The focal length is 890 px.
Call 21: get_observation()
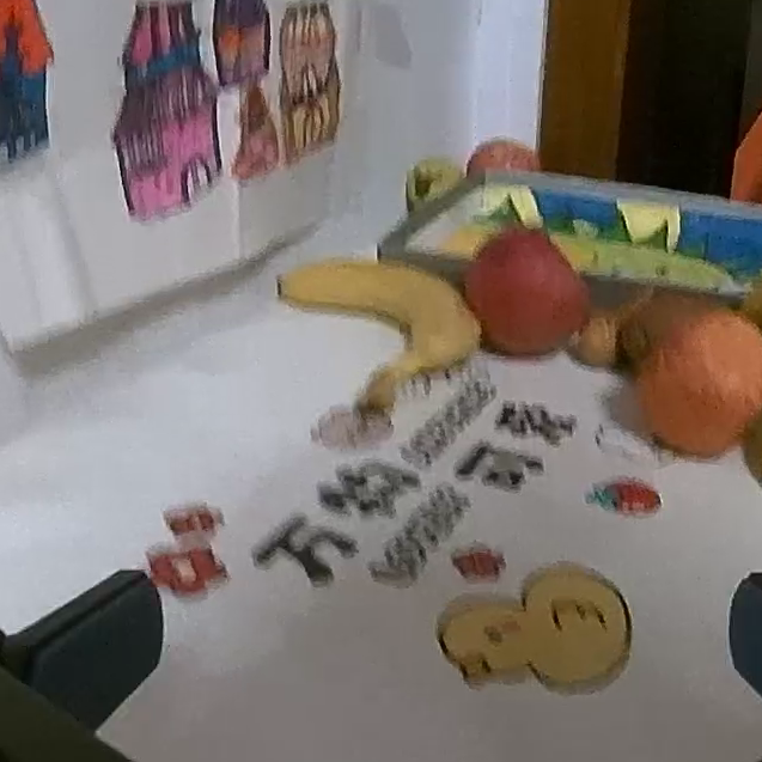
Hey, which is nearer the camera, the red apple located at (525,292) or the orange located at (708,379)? The orange
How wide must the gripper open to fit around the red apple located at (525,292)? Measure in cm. ~5.9 cm
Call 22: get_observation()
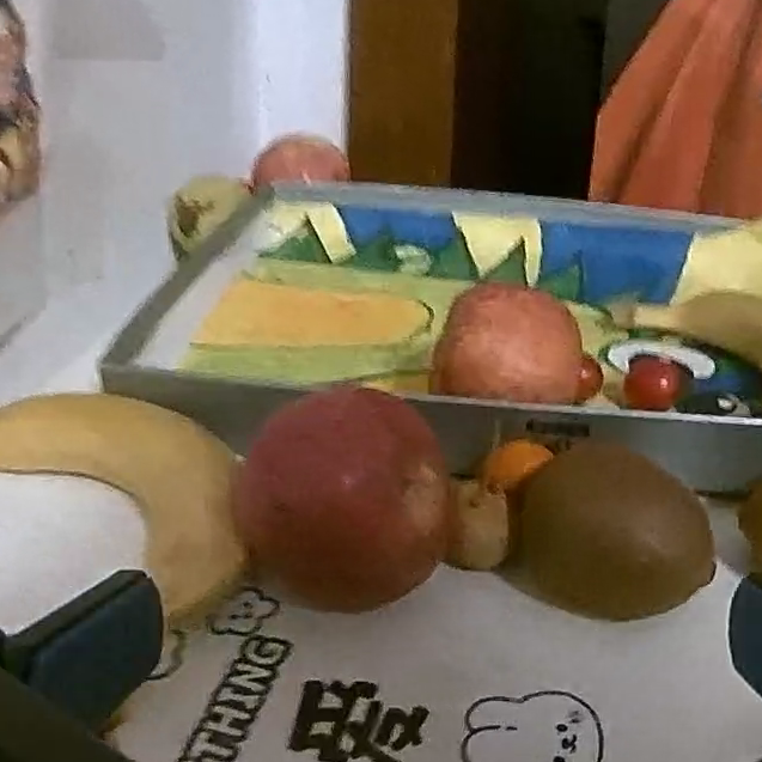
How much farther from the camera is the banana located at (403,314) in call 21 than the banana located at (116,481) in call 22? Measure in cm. 19.3 cm
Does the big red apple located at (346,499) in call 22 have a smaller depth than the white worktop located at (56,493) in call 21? Yes
